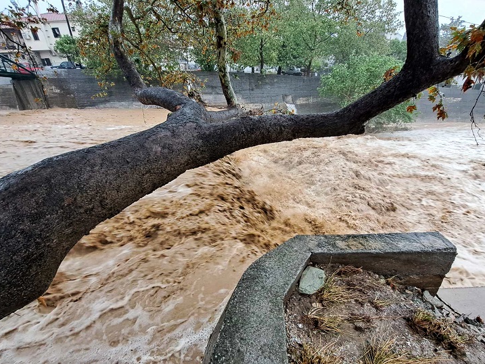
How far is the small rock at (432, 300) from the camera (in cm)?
235.2
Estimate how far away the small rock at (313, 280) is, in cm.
210.9
